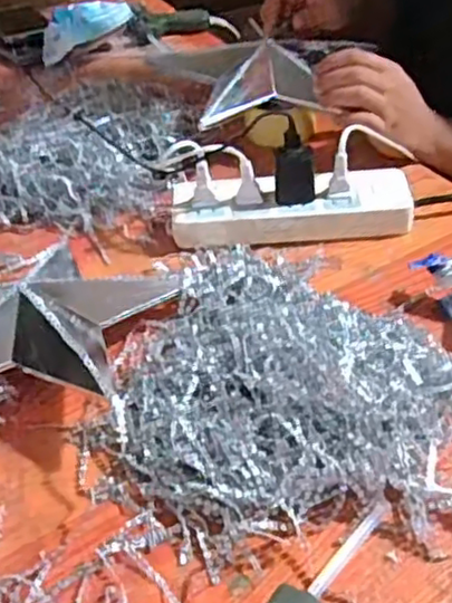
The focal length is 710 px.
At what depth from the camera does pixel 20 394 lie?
1.820ft

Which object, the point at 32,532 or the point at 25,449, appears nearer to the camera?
the point at 32,532

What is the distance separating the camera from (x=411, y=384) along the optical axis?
1.503 ft

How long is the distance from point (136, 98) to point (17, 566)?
55.6cm

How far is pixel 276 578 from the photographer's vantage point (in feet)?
1.354

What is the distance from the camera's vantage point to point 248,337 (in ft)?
1.643

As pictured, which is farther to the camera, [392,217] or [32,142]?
[32,142]

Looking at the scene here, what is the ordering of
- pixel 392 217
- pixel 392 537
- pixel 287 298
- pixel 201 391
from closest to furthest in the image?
pixel 392 537, pixel 201 391, pixel 287 298, pixel 392 217

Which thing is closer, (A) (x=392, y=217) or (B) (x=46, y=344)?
(B) (x=46, y=344)

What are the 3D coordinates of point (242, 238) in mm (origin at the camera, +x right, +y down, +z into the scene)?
(16, -59, 667)

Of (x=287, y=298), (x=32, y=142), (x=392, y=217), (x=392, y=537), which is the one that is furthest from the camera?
(x=32, y=142)

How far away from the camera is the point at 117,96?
32.75 inches

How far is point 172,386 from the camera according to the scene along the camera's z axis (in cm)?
49.8

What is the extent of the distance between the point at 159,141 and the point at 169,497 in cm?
43.3

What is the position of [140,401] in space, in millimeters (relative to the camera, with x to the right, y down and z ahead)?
(-61, 71, 505)

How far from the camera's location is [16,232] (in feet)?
2.401

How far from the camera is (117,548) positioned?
435 millimetres

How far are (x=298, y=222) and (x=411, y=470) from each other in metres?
0.292

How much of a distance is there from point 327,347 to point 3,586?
248 mm

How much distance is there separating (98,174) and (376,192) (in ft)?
0.916

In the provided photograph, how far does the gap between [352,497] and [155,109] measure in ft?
1.726

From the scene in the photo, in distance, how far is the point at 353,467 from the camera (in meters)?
0.430

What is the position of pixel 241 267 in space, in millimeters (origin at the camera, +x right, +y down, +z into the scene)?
(13, -28, 596)
